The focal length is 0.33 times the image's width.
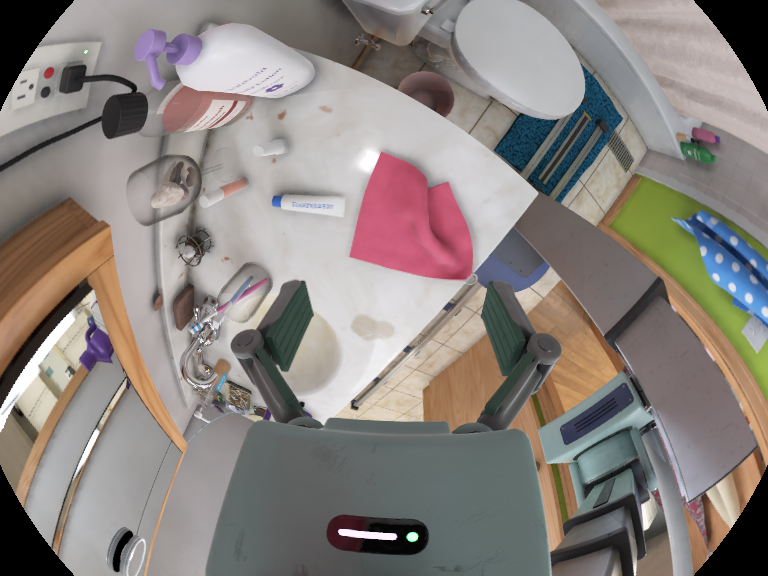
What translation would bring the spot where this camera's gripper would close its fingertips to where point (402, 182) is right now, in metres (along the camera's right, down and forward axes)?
(0.020, -0.157, 0.209)

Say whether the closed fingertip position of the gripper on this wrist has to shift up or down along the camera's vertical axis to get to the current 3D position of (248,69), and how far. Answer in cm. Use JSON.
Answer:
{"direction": "up", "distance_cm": 20.8}

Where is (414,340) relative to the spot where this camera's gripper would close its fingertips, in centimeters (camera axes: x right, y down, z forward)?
(19.7, 34.6, 153.7)

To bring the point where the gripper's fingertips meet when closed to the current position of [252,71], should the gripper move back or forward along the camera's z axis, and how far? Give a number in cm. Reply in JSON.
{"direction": "forward", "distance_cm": 2.2}

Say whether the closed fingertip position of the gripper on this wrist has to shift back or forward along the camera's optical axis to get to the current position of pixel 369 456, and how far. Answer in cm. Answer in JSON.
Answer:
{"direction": "back", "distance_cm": 9.0}

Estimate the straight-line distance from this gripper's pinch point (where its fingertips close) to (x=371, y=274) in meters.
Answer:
0.323

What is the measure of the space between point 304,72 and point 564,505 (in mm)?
1506

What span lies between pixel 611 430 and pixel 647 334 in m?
0.201

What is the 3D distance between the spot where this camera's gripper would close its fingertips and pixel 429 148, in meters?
0.288

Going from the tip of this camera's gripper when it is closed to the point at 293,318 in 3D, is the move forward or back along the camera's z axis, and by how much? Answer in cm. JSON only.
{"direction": "back", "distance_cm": 1.8}

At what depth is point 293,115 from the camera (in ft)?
0.995

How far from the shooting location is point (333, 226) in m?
0.407

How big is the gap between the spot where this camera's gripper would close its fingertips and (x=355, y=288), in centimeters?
34.5

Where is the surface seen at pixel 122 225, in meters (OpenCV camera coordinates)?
(-0.393, -0.094, 0.229)

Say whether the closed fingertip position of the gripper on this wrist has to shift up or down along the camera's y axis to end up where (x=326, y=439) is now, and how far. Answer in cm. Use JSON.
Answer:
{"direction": "down", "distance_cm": 2.9}

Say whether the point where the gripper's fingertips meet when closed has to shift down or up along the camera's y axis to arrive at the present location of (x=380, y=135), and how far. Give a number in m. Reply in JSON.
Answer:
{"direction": "up", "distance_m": 0.224}

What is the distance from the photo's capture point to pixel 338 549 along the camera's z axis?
29 millimetres

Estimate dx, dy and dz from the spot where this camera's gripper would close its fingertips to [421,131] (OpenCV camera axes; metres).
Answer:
(0.047, -0.228, 0.177)

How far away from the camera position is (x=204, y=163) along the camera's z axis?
0.340 metres

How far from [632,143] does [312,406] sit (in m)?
2.047
